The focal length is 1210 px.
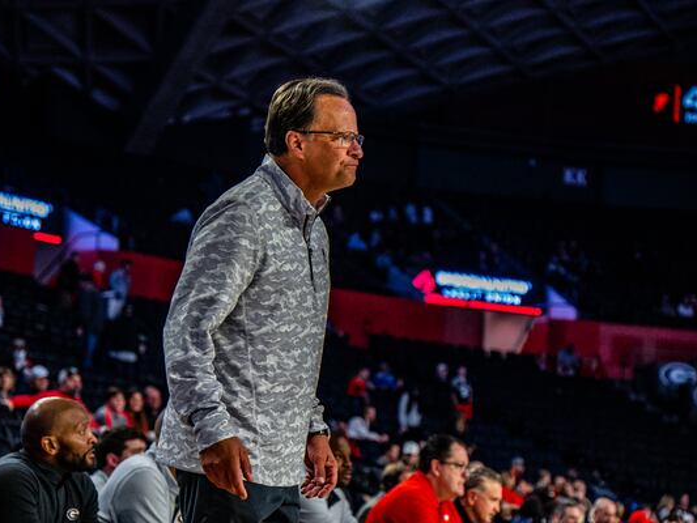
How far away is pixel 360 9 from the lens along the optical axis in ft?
84.7

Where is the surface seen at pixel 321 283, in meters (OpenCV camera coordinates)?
(-0.07, 0.05, 2.90)

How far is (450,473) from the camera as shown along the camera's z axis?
6538 millimetres

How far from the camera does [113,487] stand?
217 inches

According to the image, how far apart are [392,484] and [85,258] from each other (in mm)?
14762

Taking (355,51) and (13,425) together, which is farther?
(355,51)

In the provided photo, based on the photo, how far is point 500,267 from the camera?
2752 centimetres

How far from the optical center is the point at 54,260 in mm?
21423

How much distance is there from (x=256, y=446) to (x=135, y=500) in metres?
2.87

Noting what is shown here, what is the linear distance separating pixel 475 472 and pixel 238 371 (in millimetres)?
4770

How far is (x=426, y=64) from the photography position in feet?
96.2

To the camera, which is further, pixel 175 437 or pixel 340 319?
pixel 340 319

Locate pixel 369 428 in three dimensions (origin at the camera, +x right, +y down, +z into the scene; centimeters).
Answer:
(30, 239, 1740)

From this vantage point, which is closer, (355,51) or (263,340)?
(263,340)

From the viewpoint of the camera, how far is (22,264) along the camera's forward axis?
21.6m

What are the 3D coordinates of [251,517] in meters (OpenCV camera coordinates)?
(-0.21, 0.56, 2.64)

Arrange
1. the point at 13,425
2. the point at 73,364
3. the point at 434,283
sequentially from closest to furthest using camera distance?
the point at 13,425 → the point at 73,364 → the point at 434,283

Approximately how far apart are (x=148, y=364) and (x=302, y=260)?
13888 mm

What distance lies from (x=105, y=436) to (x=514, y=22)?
23.9 metres

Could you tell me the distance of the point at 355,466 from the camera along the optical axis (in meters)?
13.4

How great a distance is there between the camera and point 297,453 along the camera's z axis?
2.78 m

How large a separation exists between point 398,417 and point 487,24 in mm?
11988

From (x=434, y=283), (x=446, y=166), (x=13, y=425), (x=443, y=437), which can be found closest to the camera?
(x=443, y=437)
